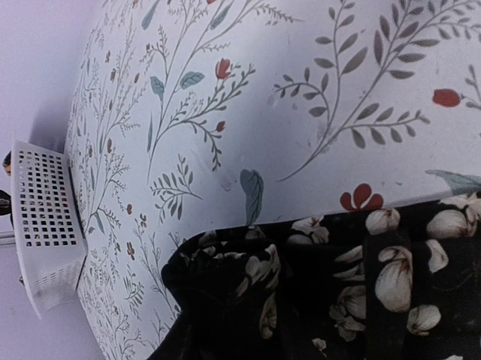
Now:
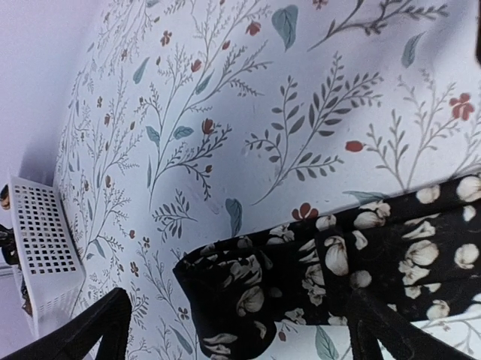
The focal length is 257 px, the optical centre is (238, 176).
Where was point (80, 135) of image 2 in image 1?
[88, 95]
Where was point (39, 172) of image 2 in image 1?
[50, 137]
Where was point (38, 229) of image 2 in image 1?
[40, 197]
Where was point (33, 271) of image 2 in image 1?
[29, 243]
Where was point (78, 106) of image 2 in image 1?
[89, 65]
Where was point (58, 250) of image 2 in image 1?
[59, 222]
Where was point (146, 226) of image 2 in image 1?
[143, 201]
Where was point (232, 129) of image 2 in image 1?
[256, 70]
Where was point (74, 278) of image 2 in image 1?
[74, 253]
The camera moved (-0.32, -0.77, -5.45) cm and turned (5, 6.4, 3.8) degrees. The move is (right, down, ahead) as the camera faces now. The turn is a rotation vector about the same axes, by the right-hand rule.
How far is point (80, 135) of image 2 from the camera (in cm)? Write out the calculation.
Match in image 1: (88, 95)
Lens distortion: too large to triangulate
Depth ≈ 33.4 cm
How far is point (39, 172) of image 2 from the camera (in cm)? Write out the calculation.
Match in image 1: (50, 137)
Lens distortion: too large to triangulate
Depth ≈ 43.4 cm
